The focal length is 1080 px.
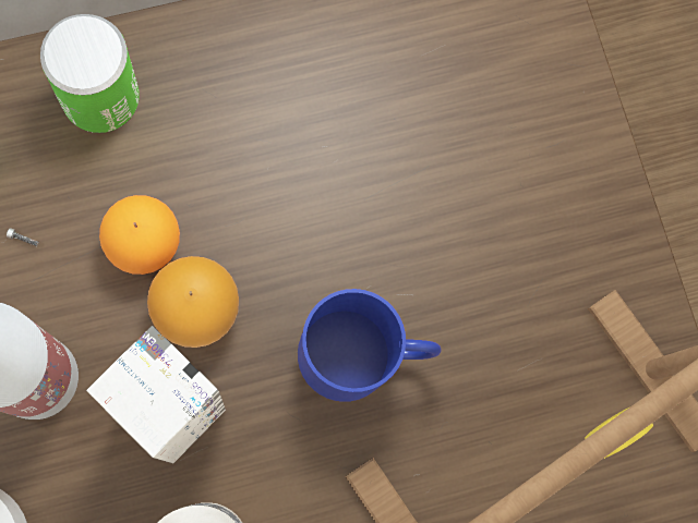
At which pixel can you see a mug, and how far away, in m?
(354, 344), 0.997 m

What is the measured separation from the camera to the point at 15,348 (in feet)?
2.513

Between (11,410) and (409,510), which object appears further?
(409,510)

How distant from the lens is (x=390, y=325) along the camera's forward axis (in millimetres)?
942

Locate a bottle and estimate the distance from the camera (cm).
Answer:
(0, 360), 75.2 cm

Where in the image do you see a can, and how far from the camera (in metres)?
[91,72], 0.918 metres

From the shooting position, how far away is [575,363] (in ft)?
3.332

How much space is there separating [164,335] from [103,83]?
0.732ft

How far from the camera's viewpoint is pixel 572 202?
104.8 centimetres

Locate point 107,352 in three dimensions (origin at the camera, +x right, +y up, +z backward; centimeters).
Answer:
(-22.0, -8.3, -98.0)

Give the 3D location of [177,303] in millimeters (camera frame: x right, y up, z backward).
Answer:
(-147, -36, -922)

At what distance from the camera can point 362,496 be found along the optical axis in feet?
3.157

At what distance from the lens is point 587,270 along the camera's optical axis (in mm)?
1035

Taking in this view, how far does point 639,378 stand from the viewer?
1013 millimetres

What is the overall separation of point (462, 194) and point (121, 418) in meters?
0.421

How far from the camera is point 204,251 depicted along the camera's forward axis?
1007 mm

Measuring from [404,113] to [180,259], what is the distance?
267 mm

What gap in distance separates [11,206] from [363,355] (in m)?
0.356
